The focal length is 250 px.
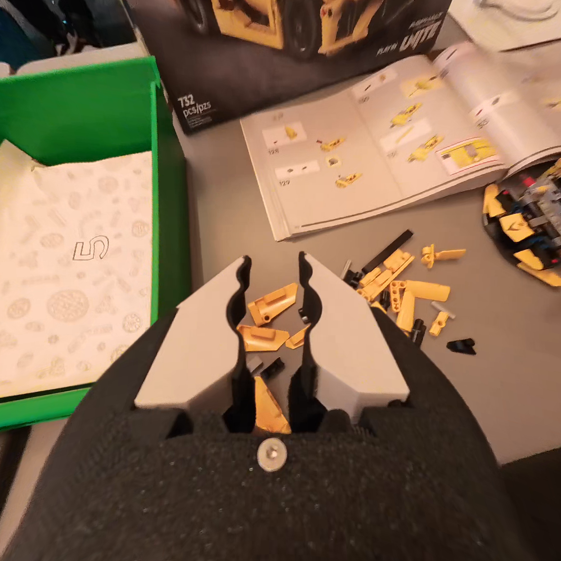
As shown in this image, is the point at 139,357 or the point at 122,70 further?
the point at 122,70

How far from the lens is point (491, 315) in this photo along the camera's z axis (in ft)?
0.797

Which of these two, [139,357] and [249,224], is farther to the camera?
[249,224]

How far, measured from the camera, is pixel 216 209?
11.54 inches

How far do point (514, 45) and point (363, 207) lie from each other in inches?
14.23

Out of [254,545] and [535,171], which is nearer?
[254,545]

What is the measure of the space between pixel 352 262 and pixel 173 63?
0.280m

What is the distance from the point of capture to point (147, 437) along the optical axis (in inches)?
2.18

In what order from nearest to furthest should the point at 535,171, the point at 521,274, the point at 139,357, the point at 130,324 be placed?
the point at 139,357
the point at 130,324
the point at 521,274
the point at 535,171

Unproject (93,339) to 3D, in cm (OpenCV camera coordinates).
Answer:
(-16.8, 5.3, 22.2)

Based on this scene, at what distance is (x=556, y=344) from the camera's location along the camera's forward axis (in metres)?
0.232

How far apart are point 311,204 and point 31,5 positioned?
2.117 metres

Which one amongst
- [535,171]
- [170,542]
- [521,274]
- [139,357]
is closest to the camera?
[170,542]

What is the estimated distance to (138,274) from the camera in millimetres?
241

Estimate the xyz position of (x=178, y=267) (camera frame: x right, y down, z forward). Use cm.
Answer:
(-8.7, -1.1, 21.0)

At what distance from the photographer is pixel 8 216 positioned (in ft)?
0.833

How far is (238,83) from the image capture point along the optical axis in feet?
0.987

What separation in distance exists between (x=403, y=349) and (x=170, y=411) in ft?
0.224

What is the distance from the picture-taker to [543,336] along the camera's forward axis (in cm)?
23.5

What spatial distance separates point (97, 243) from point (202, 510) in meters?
0.282

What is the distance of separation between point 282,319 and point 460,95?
1.158 ft

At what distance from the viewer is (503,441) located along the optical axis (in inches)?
8.21

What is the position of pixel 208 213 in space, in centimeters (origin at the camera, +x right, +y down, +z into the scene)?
(-8.5, -7.9, 29.2)
